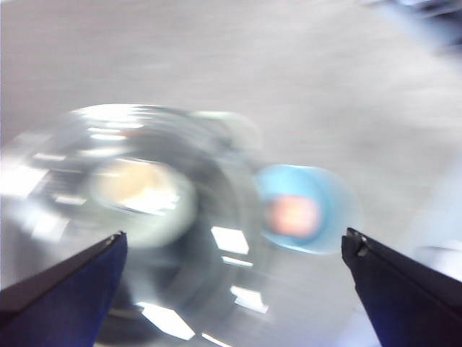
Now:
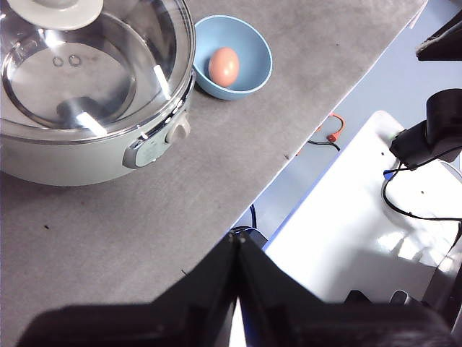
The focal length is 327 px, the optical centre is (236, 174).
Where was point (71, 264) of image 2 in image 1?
out of view
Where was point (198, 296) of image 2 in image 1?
on the gripper
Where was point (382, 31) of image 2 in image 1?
[441, 150]
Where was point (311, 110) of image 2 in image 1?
hidden
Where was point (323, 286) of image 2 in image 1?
out of view
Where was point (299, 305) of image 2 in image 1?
on the gripper
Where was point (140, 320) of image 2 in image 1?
on the gripper
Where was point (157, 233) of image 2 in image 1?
out of view
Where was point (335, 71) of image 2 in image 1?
[399, 201]
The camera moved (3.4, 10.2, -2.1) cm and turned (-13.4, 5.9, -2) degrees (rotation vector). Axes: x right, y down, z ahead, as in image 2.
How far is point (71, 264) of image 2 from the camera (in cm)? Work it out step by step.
Same point in image 1: out of view, so can't triangulate
Depth ≈ 35.3 cm
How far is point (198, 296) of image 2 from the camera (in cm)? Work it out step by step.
Same point in image 1: it moves with the camera, so can't triangulate
Depth ≈ 8.1 cm
